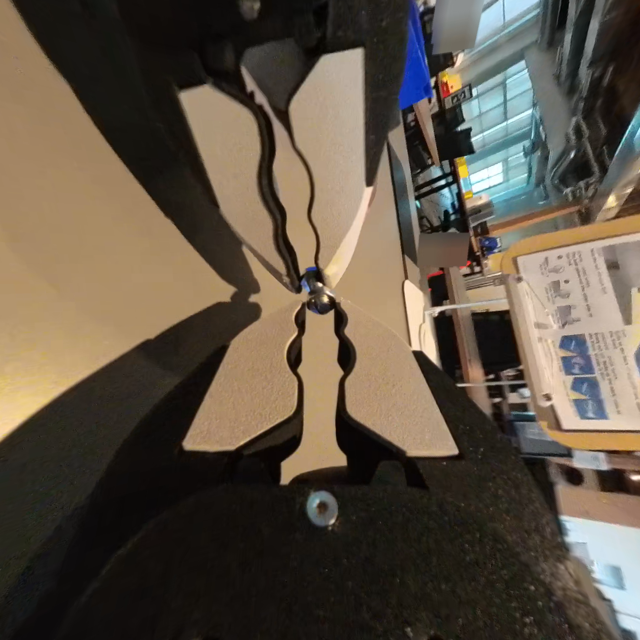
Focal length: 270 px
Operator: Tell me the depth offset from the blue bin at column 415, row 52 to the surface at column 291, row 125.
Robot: -223 mm
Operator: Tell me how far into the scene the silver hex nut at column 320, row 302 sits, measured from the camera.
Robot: 130 mm
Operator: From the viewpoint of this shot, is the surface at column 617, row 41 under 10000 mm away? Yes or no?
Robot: Yes
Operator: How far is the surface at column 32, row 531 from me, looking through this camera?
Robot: 83 mm
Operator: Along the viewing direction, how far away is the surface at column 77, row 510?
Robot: 92 mm
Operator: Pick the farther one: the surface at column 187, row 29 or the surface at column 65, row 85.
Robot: The surface at column 65, row 85
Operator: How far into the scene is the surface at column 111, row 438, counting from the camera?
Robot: 103 mm
